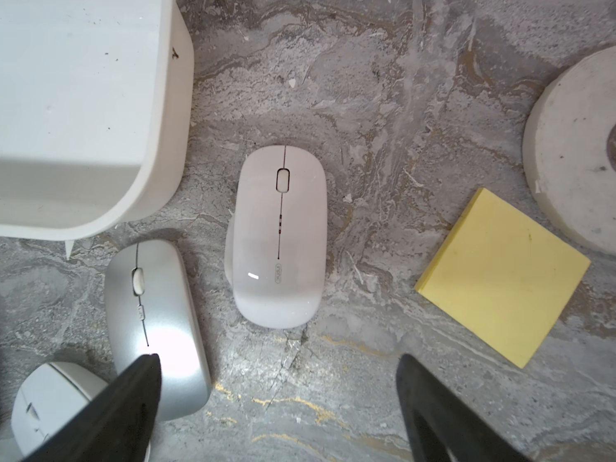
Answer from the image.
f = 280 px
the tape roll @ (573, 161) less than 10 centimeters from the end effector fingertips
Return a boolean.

False

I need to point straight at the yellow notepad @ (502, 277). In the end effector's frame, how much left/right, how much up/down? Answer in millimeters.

140 millimeters right and 25 millimeters down.

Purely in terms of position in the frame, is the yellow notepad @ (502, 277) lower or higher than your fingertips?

Higher.

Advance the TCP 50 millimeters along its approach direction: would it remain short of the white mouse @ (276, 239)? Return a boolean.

True

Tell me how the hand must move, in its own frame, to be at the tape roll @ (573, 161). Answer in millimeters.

183 millimeters right, 36 millimeters up and 107 millimeters forward.

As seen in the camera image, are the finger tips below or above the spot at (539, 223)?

Below.

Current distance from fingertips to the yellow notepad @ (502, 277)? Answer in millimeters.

162 millimeters.

